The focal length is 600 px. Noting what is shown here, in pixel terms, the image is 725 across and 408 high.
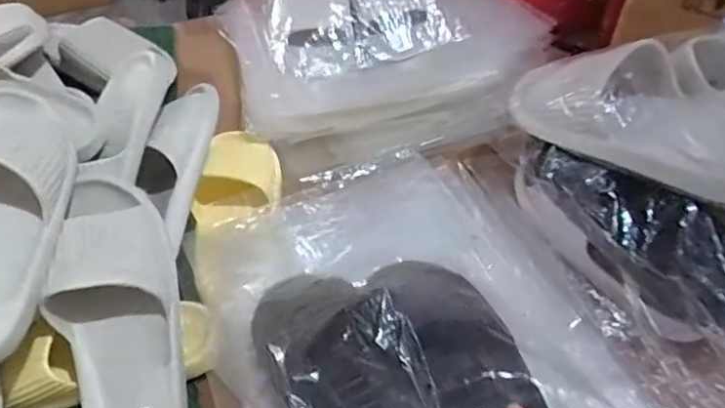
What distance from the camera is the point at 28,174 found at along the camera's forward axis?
1.628ft

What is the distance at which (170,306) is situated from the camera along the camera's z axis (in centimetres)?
53.5

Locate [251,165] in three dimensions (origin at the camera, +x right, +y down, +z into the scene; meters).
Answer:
(-0.130, -0.045, 0.703)

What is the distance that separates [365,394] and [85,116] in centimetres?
40.7

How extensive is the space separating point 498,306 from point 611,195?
0.141 m

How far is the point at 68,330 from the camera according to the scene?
523 millimetres

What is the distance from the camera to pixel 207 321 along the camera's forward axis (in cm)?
57.8

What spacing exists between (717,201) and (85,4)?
6.459 ft

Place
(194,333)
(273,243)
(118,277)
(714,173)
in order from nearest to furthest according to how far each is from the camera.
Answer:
(714,173) < (118,277) < (194,333) < (273,243)

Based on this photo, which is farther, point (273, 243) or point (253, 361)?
point (273, 243)

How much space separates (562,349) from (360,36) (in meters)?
0.454

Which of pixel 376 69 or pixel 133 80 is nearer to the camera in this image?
pixel 133 80

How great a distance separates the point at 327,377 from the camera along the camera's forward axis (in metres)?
0.460

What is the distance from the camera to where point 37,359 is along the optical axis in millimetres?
514

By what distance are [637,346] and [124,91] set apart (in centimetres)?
57.0

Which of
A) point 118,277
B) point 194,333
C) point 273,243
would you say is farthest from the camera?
point 273,243

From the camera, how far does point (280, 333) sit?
489 millimetres

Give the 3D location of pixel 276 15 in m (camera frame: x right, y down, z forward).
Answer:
(-0.112, -0.243, 0.790)

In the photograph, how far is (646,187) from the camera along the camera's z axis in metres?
0.529

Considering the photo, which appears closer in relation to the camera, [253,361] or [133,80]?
[253,361]

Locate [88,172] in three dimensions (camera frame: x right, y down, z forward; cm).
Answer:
(-27.1, -3.1, 58.7)

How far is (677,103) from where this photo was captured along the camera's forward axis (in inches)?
18.29

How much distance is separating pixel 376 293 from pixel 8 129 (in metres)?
0.351
